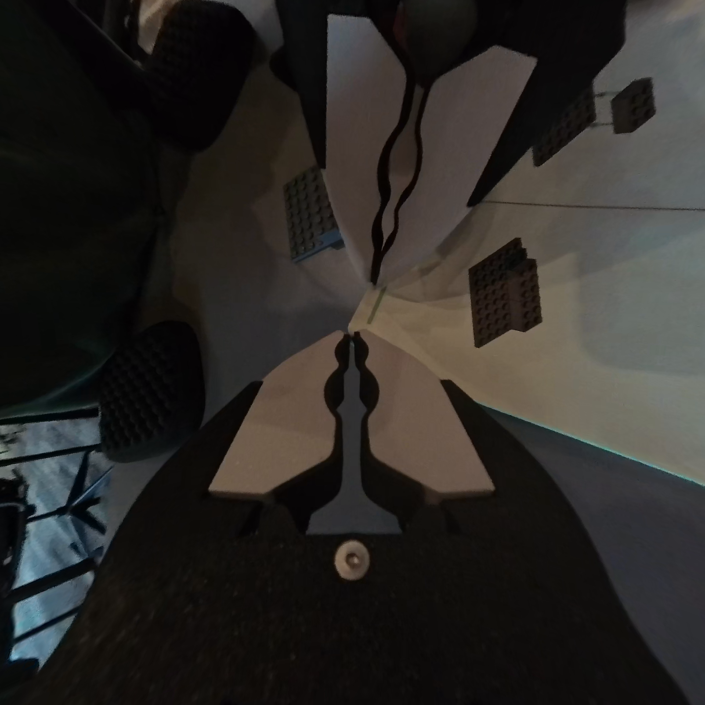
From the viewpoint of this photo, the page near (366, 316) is 17.8 cm away.
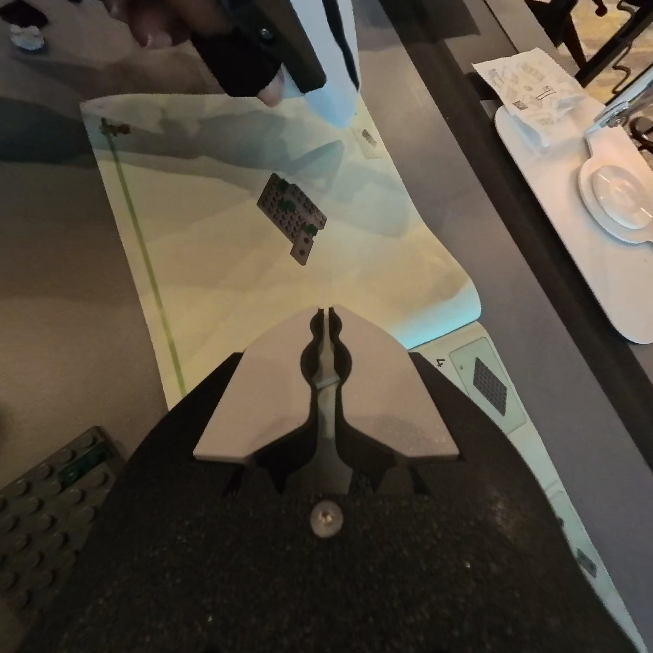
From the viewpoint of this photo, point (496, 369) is 16.7 cm away.
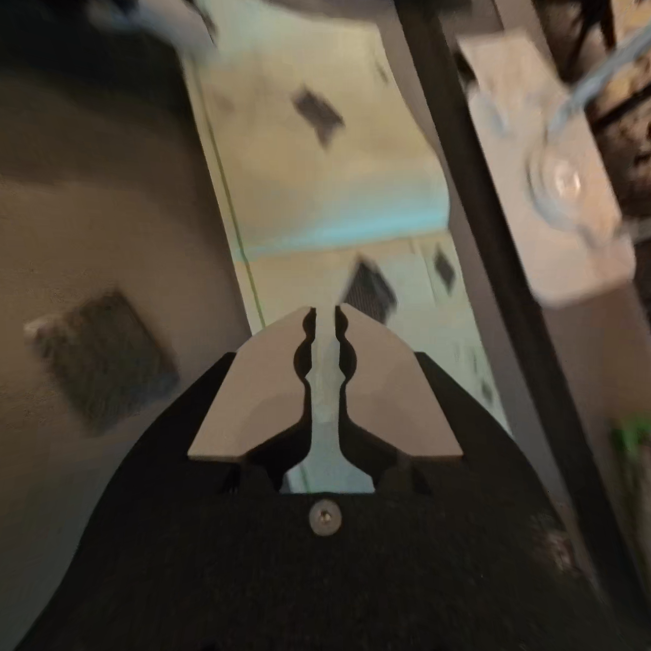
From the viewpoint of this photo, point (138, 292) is 16.5 cm away.
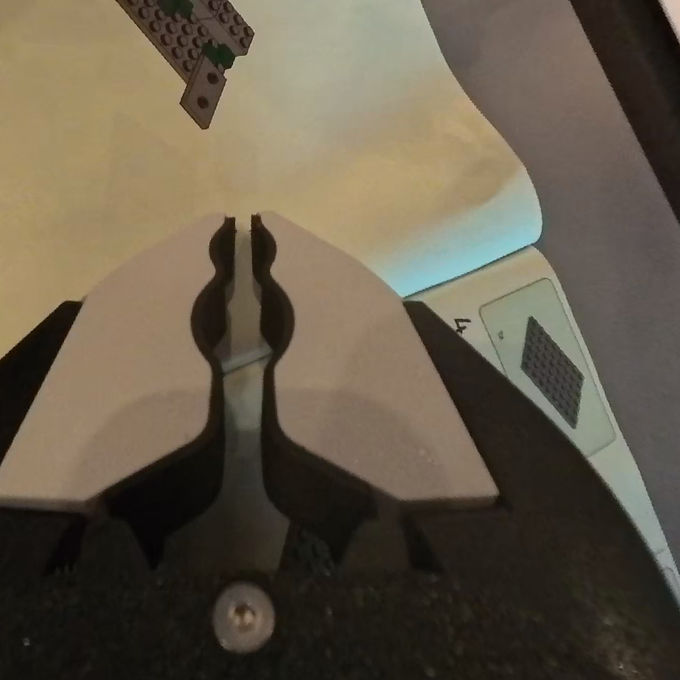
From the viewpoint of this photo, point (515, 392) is 8.6 cm away.
